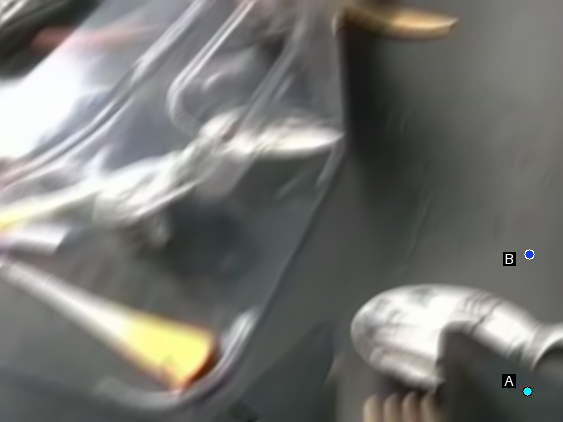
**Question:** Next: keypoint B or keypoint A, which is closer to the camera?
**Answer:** Keypoint A is closer to the camera.

